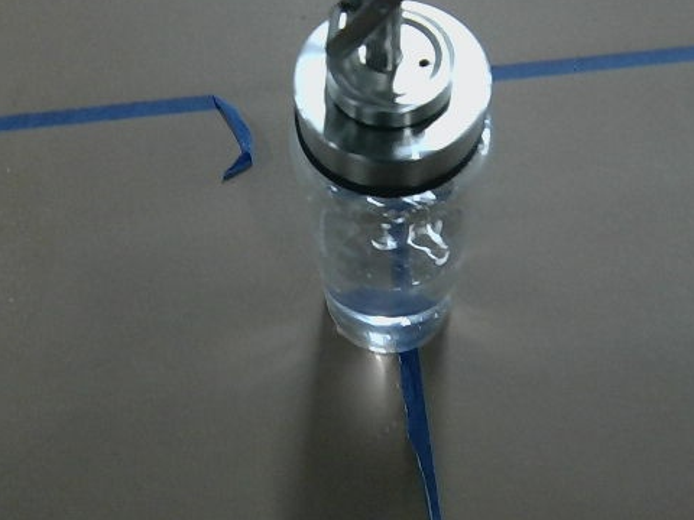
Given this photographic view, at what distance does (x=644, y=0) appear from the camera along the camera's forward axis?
0.390m

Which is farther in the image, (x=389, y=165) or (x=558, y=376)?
(x=558, y=376)

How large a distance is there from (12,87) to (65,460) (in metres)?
0.209

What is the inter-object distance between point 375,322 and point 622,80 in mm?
213

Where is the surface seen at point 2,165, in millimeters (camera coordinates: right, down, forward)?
(-182, -50, 360)

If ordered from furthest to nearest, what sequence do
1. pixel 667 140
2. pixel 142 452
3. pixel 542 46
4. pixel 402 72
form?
pixel 542 46, pixel 667 140, pixel 142 452, pixel 402 72

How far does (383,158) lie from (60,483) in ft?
0.740

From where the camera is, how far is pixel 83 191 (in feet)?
1.160

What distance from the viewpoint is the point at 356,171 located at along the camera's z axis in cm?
17.9

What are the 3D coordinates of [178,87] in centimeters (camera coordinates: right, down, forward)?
(-9.3, -9.6, 37.6)

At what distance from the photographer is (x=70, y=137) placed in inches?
14.40

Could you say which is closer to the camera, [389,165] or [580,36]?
[389,165]

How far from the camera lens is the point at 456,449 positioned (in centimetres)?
29.9

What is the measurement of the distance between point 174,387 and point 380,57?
205mm

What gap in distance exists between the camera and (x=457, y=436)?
301 millimetres

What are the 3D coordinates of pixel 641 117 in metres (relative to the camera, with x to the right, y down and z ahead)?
(0.160, -0.077, 0.361)

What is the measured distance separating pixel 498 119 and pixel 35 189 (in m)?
0.248

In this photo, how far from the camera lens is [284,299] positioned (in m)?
0.328

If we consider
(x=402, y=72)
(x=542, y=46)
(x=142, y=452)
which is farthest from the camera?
(x=542, y=46)

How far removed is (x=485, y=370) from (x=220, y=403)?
12.5 cm

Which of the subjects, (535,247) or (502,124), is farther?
(502,124)

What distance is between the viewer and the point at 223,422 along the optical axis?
30.7 centimetres

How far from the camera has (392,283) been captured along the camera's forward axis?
237mm
